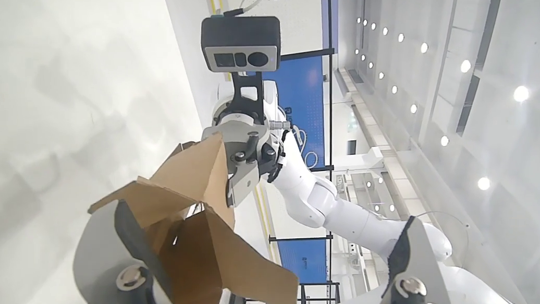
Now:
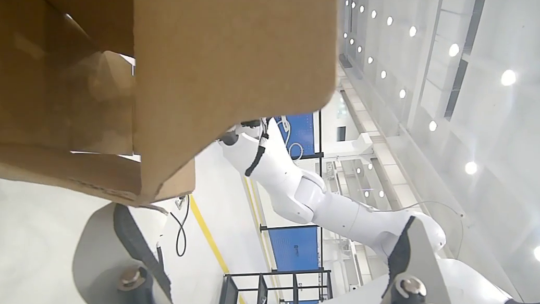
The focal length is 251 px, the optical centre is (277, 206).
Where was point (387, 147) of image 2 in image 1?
[397, 161]
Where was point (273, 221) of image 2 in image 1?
[283, 232]
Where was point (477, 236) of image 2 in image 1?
[491, 253]
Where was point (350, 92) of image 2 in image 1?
[361, 107]
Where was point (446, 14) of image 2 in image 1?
[457, 31]
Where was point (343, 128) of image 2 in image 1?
[353, 142]
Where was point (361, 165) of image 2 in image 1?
[372, 178]
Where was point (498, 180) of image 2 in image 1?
[512, 196]
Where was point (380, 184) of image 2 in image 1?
[391, 198]
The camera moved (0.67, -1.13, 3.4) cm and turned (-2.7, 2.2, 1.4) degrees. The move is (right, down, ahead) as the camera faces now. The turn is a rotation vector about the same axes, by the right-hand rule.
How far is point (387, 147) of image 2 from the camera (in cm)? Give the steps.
Match in image 1: (397, 161)
Lens distortion: small
Corrected for the turn = (397, 161) rotated by (2.7, -2.2, -1.4) degrees = (385, 147)
Shift in x = 385 - 387 = -2 px, too small to triangulate
Depth ≈ 594.5 cm
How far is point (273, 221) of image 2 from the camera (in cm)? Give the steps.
Match in image 1: (283, 232)
Lens distortion: small
Corrected for the turn = (283, 232) rotated by (2.7, -2.2, -1.4) degrees = (274, 220)
Shift in x = 274 - 273 = 1 px, too small to triangulate
Depth ≈ 439.5 cm
